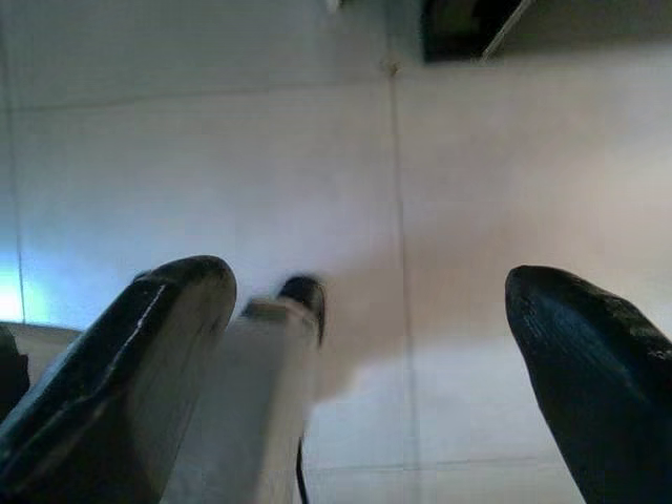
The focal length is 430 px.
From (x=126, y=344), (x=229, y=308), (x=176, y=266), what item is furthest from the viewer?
(x=229, y=308)

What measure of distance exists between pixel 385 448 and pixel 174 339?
630 millimetres

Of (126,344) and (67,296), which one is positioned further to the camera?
(67,296)

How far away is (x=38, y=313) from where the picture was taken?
0.623 m

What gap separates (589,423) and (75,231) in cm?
69.1

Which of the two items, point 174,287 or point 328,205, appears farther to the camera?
point 328,205

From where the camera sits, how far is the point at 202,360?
8.7cm

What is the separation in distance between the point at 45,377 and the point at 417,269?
1.843ft

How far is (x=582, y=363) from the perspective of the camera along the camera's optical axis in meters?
0.072

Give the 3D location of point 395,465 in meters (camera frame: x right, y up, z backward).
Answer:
(0.087, -0.324, -0.628)

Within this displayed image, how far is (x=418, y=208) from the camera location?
593 mm

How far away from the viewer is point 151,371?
0.211 ft

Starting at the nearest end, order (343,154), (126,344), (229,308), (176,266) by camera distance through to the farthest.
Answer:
(126,344)
(176,266)
(229,308)
(343,154)

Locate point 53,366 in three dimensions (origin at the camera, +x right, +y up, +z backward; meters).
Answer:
(-0.041, -0.018, -0.062)

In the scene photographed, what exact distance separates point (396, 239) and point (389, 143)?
134 mm

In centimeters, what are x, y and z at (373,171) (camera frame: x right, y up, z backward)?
(5.1, 10.5, -59.2)

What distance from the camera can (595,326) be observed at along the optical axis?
7.0cm

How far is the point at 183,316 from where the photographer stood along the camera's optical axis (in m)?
0.074

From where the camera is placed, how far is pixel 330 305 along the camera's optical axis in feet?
1.991

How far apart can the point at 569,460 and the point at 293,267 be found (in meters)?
0.536

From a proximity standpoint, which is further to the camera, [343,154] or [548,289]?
[343,154]

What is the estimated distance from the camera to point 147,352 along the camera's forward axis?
0.063 metres

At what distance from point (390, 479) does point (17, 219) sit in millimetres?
666
